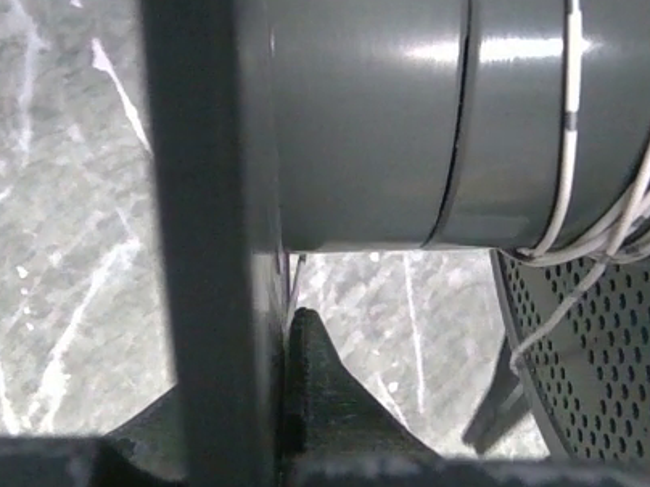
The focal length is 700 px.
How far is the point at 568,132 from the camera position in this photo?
87 mm

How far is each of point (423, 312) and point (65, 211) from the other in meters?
0.268

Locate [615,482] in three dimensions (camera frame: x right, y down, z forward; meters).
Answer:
(0.014, 0.012, 0.034)

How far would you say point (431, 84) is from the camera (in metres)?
0.085

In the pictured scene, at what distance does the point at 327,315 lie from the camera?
484 mm

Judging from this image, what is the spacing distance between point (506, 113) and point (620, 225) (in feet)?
0.084

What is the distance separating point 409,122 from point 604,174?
0.090 ft

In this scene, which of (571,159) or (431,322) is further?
(431,322)

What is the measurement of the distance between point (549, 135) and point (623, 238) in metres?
0.024

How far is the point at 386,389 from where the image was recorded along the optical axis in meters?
0.505

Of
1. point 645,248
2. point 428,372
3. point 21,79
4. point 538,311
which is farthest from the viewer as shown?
point 428,372

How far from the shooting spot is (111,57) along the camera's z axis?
16.64 inches

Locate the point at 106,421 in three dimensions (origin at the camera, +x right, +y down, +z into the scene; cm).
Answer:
(-12.6, 10.4, 40.1)

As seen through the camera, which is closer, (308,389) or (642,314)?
(308,389)

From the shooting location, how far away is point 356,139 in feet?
0.285

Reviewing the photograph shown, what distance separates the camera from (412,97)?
8.5 centimetres

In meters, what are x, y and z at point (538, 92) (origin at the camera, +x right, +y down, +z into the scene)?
(0.026, -0.019, 0.086)

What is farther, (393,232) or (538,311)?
(538,311)

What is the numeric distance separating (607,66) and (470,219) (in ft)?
0.084

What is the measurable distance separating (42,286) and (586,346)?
33.0cm

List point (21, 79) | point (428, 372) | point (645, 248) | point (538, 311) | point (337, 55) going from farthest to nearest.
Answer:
point (428, 372) → point (21, 79) → point (538, 311) → point (645, 248) → point (337, 55)

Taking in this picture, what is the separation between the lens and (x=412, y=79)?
8.4 cm

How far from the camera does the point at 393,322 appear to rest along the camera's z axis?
51.2 cm
